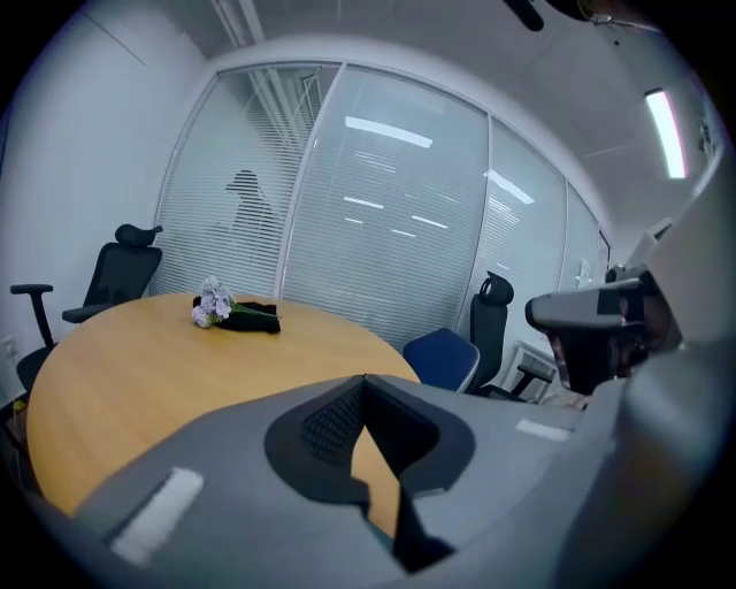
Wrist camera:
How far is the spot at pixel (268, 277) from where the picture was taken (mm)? About 879 millimetres.
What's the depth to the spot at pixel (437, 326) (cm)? Approximately 102.2 centimetres.
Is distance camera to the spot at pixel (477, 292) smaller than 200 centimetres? Yep.
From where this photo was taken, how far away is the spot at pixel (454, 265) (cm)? I'd say 97.0 centimetres.
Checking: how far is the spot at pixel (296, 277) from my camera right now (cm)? Around 90.9 centimetres.
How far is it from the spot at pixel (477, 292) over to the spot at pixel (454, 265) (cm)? Estimated: 26.4 centimetres.
